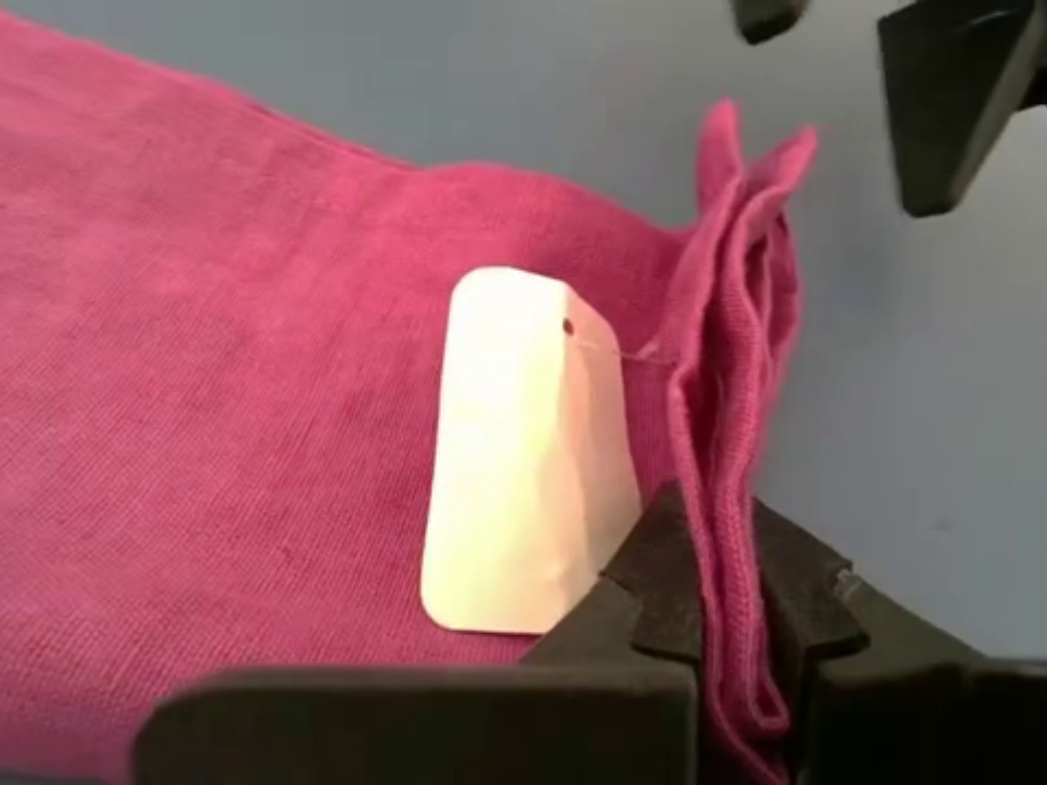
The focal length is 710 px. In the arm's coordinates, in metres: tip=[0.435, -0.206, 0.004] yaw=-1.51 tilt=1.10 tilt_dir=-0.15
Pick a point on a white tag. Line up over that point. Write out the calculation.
White tag: at (526, 459)
Where the gripper would land: (668, 552)
Offset right in the picture ≈ -0.025 m
Offset up in the picture ≈ 0.012 m
Picture right, in the arm's axes = (cos(yaw), sin(yaw)) = (cos(-1.51), sin(-1.51)) = (0.061, -0.998)
Picture up, in the arm's axes = (-sin(yaw), cos(yaw)) = (0.998, 0.061)
Move = offset right · picture right + offset up · picture up = -0.025 · (0.061, -0.998) + 0.012 · (0.998, 0.061) = (0.010, 0.026) m
New position = tip + move = (0.435, -0.206) + (0.010, 0.026) = (0.445, -0.180) m
Distance to move = √(0.010² + 0.026²) = 0.028 m
Lined up before moving (within 0.02 m)? 0.028 ≥ 0.02, so no
